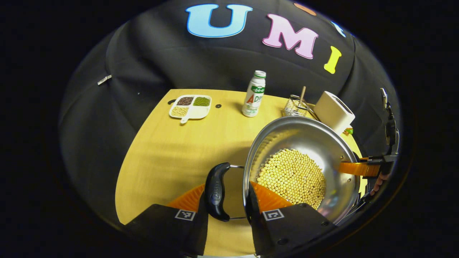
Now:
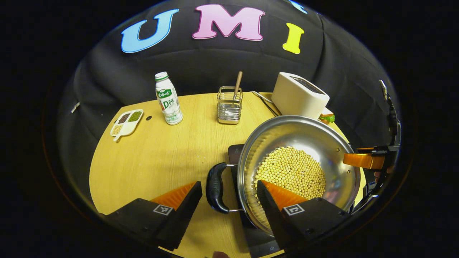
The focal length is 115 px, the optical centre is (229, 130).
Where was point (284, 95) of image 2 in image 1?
[324, 109]
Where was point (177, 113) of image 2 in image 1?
[257, 108]
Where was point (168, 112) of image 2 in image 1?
[253, 105]
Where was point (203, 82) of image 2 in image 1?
hidden
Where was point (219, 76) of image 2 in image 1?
[274, 82]
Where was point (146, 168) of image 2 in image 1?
[236, 154]
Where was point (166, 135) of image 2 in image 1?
[246, 125]
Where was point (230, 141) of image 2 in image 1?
hidden
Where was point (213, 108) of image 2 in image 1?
[277, 109]
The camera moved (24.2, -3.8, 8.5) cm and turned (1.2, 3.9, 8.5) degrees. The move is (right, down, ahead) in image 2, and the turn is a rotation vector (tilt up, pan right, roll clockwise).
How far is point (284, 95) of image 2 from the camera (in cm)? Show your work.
Same point in image 1: (324, 109)
Lens distortion: too large to triangulate
Estimated depth ≈ 38.9 cm
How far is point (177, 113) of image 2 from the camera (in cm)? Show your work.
Same point in image 1: (257, 108)
Lens distortion: too large to triangulate
Estimated depth ≈ 35.9 cm
